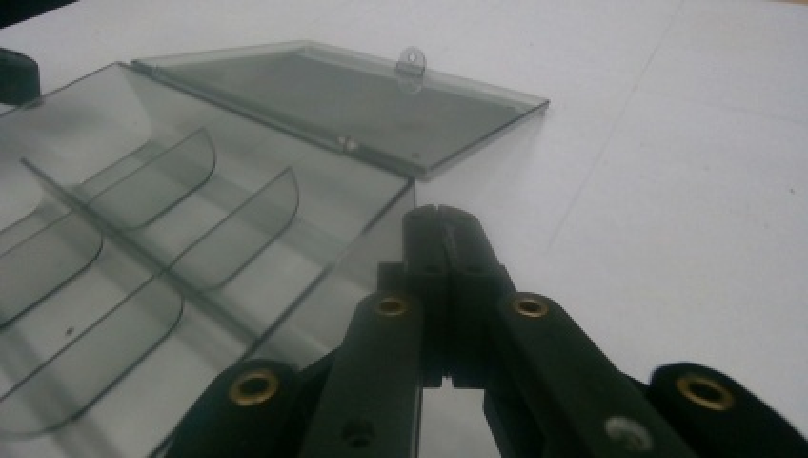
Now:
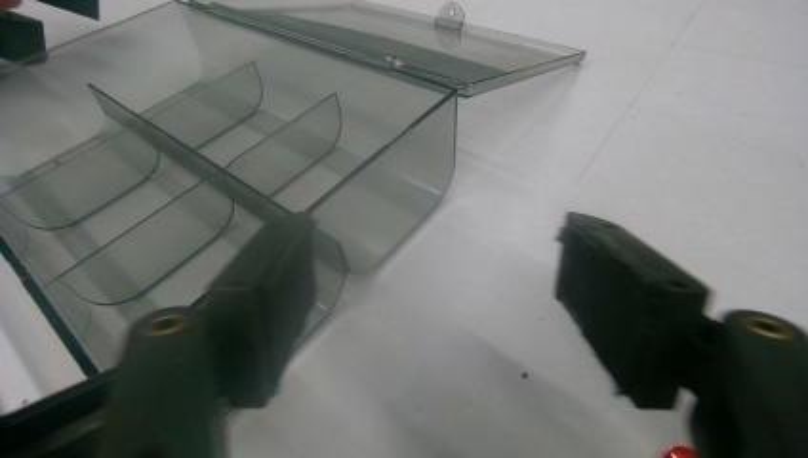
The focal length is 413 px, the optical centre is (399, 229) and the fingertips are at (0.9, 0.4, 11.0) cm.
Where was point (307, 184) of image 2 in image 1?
[265, 263]
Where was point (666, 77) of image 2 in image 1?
[629, 126]
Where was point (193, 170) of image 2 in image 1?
[140, 261]
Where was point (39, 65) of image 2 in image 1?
out of view
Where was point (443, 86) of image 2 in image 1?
[400, 174]
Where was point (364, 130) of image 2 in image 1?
[325, 200]
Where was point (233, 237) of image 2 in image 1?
[184, 334]
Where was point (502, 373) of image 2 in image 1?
out of view
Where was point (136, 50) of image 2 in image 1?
[77, 114]
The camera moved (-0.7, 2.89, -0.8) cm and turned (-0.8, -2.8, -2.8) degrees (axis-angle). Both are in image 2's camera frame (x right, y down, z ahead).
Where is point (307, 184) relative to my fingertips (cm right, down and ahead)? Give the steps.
Same point in image 1: (265, 263)
Lens distortion: small
Corrected for the turn = (265, 263) rotated by (0.8, 2.8, 2.8) degrees = (286, 251)
Parallax in y = 251 - 184 = 67 px
Pixels from centre = 251 - 229 = 22 px
Depth = (focal length * move down - pixels from centre * move ahead) / parallax = (413 * 2.89 - 22 * (-0.8)) / 67 = (1193.57 - (-17.6)) / 67 = 1211.17 / 67 = 18.1 cm
Right of the camera = (x - centre x) * depth / focal length = (307 - 399) * 18.1 / 413 = -4.0 cm
Down from the camera = (y - centre y) * depth / focal length = (184 - 229) * 18.1 / 413 = -2.0 cm
Offset = (right, down, depth) - fingertips = (-4.0, -2.0, 18.1) - (0.9, 0.4, 11.0) = (-4.9, -2.4, 7.1) cm
Between the fingers? no
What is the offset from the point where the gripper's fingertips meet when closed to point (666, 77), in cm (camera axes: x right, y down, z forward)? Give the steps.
Same point in image 1: (629, 126)
Lens distortion: small
Corrected for the turn = (629, 126) rotated by (0.8, 2.8, 2.8) degrees = (662, 129)
Parallax in y = 129 - 77 = 52 px
Pixels from centre = 129 - 229 = -100 px
Depth = (focal length * move down - pixels from centre * move ahead) / parallax = (413 * 2.89 - (-100) * (-0.8)) / 52 = (1193.57 - 80) / 52 = 1113.57 / 52 = 21.4 cm
Right of the camera: about 14.1 cm
Down from the camera: about -8.0 cm
Offset = (right, down, depth) - fingertips = (14.1, -8.0, 21.4) - (0.9, 0.4, 11.0) = (13.2, -8.4, 10.4) cm
Between the fingers? no
